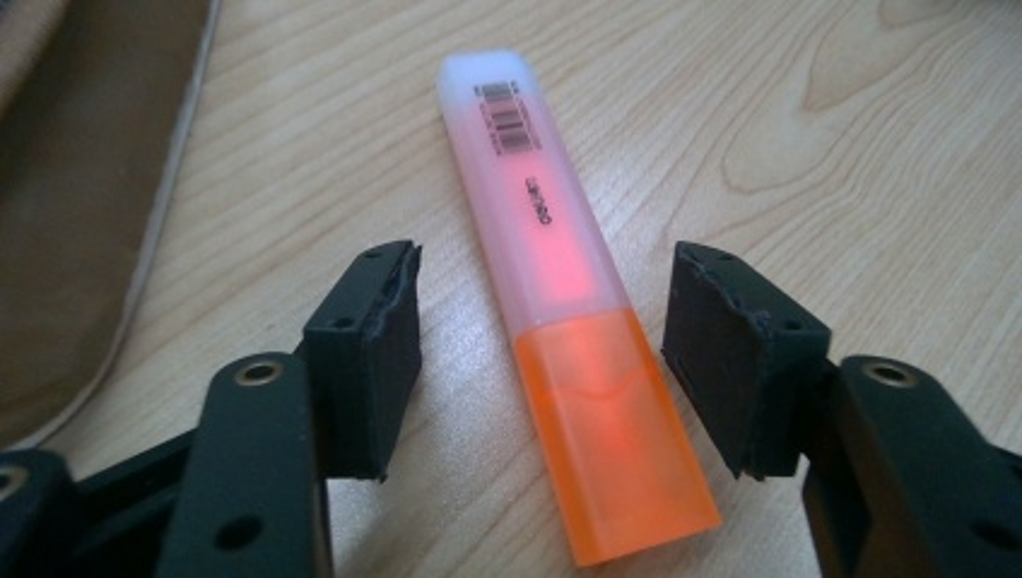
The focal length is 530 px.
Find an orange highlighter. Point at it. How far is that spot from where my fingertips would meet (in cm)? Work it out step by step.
Where the fingertips would meet: at (534, 266), depth ~ 10.8 cm
Orange highlighter: at (562, 314), depth ~ 9.8 cm
Forward = object depth - fingertip depth = 9.8 - 10.8 = -1.0 cm
Right of the fingertips ~ 0.5 cm
Down from the fingertips ~ 0.9 cm
Total distance = sqrt(forward**2 + right**2 + down**2) = sqrt((-1.0)**2 + 0.5**2 + 0.9**2) = 1.4 cm
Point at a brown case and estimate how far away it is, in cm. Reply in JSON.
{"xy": [73, 181], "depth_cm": 10.0}
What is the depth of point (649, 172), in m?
0.14
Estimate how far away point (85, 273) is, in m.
0.10
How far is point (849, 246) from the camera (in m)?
0.13
